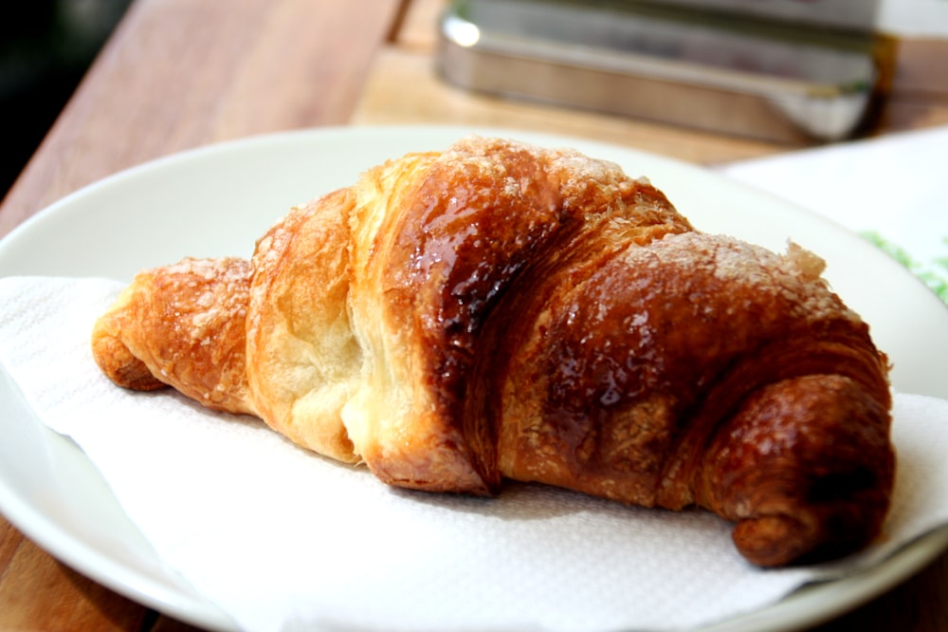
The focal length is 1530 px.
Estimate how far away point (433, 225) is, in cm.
28.5
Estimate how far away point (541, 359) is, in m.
0.28
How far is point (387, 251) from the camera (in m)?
0.29
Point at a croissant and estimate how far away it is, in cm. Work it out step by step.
Position in the image: (536, 347)
Edge pixels: (137, 279), (888, 410)
Apparent size = sqrt((888 - 137)**2 + (410 - 279)**2) = 762 px
Actual size ~ 14.0 cm
Depth = focal length * actual size / apparent size = 1530 * 14.0 / 762 = 28.1 cm
